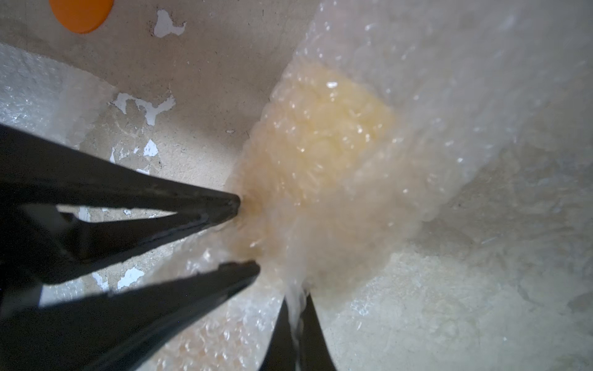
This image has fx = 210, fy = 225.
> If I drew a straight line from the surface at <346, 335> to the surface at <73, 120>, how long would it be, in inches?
Looks like 12.0 in.
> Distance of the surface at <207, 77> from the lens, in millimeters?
Looks like 169 mm.
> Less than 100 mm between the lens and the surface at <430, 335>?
no
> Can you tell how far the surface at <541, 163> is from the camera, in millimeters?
It's 129 mm away.
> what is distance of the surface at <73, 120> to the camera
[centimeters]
Looks like 19.8 cm.
